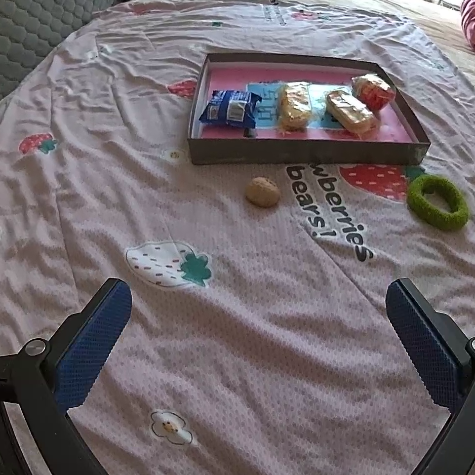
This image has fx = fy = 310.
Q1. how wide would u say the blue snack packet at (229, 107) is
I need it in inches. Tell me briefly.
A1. Around 2.5 inches, I'd say.

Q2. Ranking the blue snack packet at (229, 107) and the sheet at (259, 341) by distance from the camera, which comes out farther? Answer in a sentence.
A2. The blue snack packet is the more distant one.

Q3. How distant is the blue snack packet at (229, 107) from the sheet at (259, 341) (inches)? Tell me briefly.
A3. Somewhere around 11.0 inches.

